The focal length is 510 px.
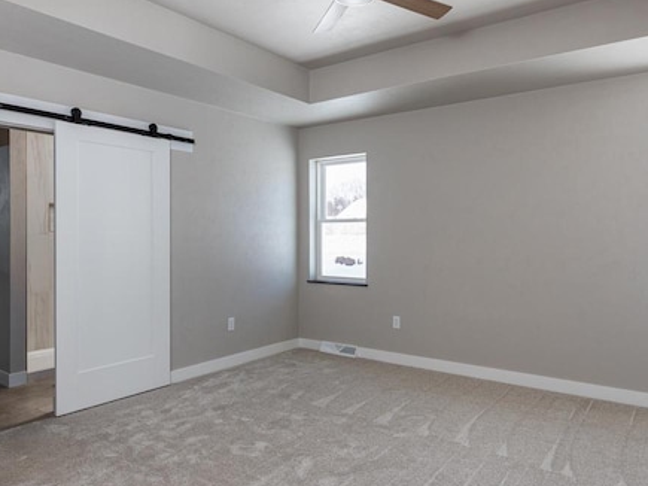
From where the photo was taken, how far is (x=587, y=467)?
111 inches

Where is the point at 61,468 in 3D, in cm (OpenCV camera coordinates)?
(-145, 125, 282)

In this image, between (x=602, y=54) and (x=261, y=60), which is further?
(x=261, y=60)

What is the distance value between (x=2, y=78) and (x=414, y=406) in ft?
12.1

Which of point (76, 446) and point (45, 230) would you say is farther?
point (45, 230)

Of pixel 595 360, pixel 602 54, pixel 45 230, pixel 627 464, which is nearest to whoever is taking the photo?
pixel 627 464

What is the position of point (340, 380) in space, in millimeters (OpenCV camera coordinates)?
(147, 1221, 4492)

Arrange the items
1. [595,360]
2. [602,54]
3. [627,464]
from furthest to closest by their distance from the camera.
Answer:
1. [595,360]
2. [602,54]
3. [627,464]

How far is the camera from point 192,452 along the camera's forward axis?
303cm

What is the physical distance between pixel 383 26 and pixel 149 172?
2.21 m

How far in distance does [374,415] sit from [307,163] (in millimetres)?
3090

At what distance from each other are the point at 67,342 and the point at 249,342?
6.25 feet

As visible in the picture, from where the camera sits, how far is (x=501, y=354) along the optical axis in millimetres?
4483

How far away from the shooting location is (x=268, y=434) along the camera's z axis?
329 cm

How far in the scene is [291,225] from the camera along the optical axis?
5.78 m

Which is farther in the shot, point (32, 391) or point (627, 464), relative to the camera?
point (32, 391)

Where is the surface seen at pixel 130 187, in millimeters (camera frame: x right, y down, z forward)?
(-1564, -452, 4104)

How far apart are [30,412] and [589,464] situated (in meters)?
3.82

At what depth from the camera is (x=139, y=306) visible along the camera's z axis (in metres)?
4.18

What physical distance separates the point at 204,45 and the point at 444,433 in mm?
3196

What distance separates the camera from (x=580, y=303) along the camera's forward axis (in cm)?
409

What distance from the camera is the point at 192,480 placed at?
2.69 meters

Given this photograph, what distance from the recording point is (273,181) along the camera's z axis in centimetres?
551
